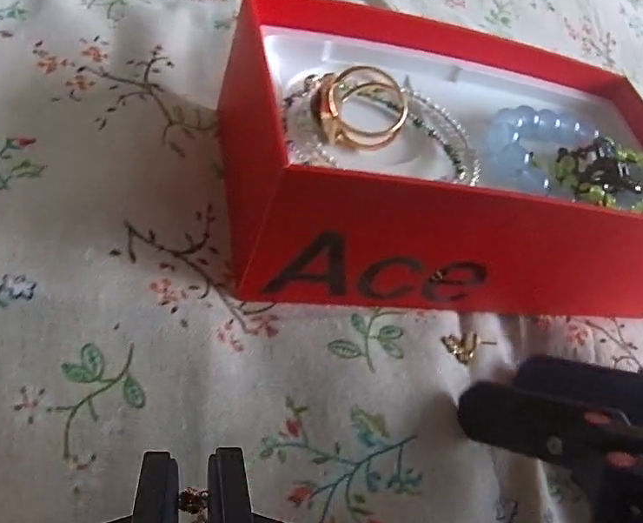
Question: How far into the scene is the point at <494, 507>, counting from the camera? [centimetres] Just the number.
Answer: 17.6

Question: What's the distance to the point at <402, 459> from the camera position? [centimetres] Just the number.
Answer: 17.5

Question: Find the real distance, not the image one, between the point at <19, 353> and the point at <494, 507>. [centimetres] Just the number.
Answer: 14.1

